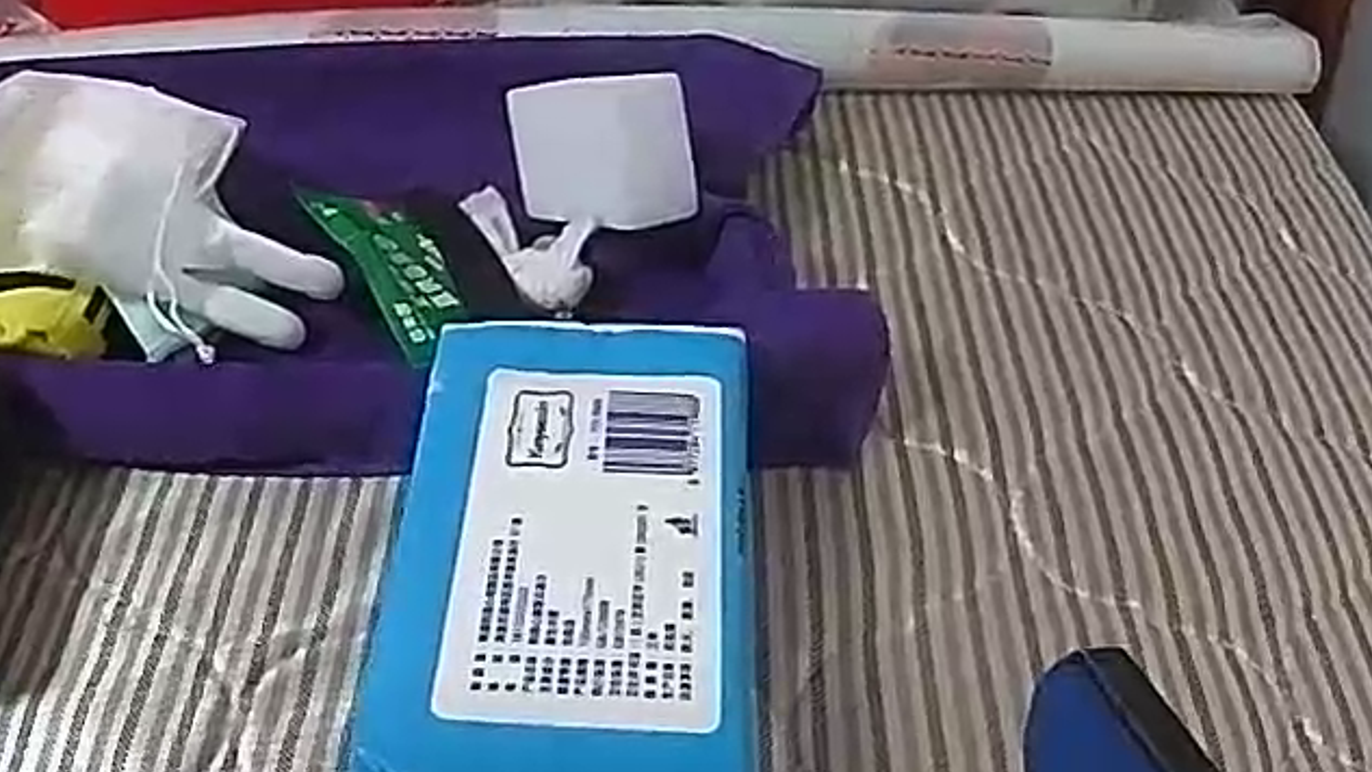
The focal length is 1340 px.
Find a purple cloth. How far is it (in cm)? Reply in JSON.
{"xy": [339, 113], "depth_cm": 56.8}
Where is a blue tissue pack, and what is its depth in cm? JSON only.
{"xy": [555, 740], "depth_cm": 27.8}
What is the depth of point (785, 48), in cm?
56.5
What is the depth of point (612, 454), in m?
0.34
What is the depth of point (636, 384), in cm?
36.3
